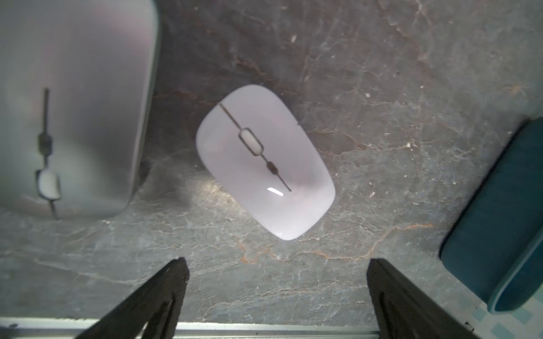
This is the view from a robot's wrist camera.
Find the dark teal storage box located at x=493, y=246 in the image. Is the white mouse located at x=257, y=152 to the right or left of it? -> left
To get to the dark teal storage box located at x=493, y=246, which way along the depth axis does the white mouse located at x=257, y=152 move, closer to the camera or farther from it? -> farther
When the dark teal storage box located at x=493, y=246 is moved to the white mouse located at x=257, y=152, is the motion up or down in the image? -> up
